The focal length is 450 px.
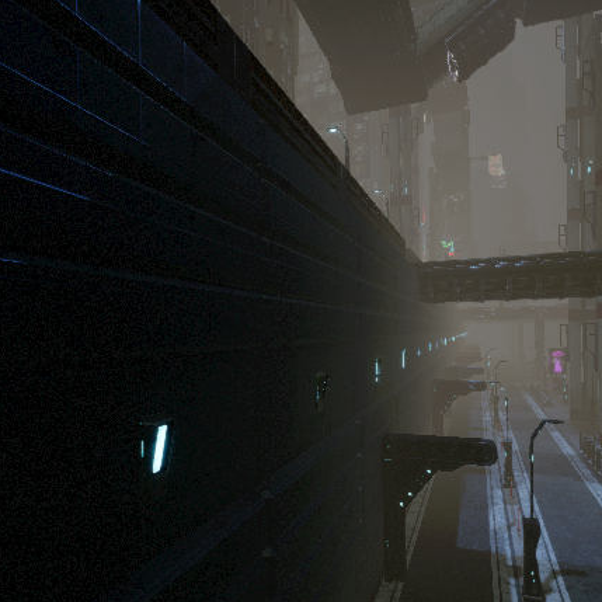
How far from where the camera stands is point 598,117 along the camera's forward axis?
3118 centimetres

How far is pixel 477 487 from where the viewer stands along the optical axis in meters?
23.2

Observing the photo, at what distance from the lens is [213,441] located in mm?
5894

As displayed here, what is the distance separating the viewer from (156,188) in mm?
5137

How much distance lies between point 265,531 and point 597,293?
22.1m

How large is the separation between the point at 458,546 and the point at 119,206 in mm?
18115

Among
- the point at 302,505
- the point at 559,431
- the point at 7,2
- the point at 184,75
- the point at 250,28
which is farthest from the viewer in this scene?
the point at 559,431

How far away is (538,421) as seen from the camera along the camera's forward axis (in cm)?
3979

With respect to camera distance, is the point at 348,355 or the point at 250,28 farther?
the point at 250,28

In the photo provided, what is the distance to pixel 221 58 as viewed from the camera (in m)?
7.05

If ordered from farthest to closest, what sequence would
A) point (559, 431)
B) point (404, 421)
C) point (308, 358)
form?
point (559, 431)
point (404, 421)
point (308, 358)

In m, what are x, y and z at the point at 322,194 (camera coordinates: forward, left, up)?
(9.91, -0.46, 2.26)

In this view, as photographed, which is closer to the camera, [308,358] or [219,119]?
[219,119]

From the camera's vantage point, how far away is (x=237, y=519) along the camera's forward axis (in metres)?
6.04

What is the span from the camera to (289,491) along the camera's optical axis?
759 cm

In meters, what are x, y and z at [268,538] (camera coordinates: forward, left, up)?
(6.93, 0.52, -3.82)

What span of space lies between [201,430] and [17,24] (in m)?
4.32

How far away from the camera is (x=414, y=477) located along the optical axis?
14.3 m

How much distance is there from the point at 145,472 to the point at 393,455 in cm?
1163

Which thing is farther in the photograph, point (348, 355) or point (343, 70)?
point (343, 70)

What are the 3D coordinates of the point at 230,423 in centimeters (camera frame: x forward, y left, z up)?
(632, 100, -176)

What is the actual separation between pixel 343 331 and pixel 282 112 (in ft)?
16.5

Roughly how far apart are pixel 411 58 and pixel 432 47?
144 cm
